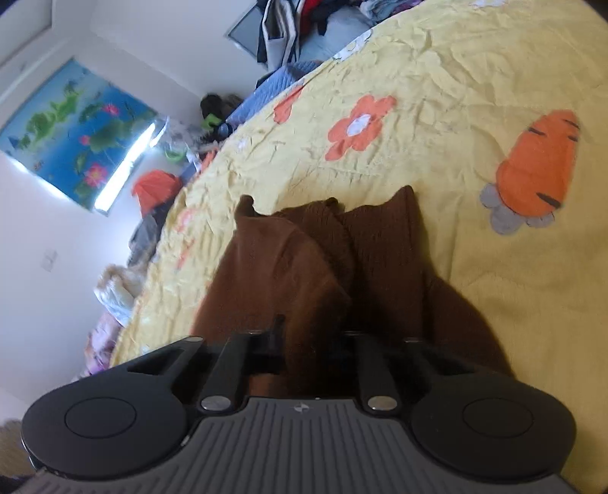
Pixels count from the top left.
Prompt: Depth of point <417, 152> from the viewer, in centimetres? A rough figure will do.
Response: about 19 centimetres

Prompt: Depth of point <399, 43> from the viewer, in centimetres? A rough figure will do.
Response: about 30 centimetres

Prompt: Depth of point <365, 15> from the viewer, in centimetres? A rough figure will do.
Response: about 128 centimetres

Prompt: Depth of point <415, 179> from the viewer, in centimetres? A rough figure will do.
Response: about 18 centimetres

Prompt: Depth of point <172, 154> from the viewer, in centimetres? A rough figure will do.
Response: about 231 centimetres

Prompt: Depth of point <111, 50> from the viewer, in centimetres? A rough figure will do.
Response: about 197 centimetres

